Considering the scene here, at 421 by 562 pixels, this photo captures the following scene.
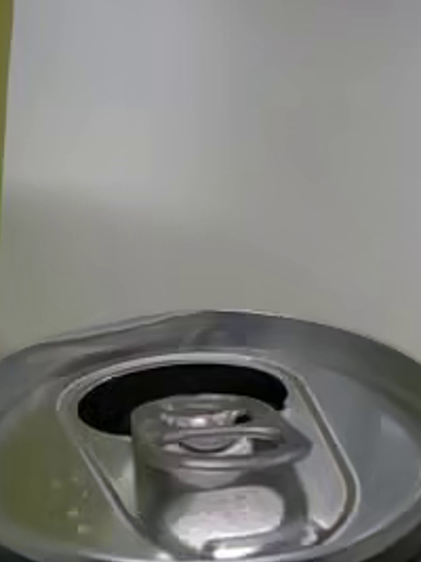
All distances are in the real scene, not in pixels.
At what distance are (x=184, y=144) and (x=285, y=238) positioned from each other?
0.107 m

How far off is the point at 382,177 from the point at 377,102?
0.121 m

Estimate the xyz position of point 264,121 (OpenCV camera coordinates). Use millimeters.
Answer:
(30, -88, 476)

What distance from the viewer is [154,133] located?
0.444 m

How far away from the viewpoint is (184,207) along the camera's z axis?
37.1cm

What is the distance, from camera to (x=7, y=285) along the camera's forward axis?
301mm

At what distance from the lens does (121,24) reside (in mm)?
619

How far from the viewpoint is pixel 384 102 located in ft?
1.736

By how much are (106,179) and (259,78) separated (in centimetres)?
19.0

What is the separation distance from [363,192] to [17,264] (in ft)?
0.573

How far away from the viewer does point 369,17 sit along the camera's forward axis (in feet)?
2.377

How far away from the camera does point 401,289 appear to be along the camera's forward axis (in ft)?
1.068

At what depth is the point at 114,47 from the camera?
565 mm

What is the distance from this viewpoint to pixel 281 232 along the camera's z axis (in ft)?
1.180

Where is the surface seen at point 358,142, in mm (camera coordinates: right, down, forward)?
(81, -75, 465)

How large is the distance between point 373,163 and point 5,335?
238 mm

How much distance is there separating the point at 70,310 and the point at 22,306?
0.017 meters

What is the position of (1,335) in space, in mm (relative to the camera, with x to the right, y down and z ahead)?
(-69, 18, 274)
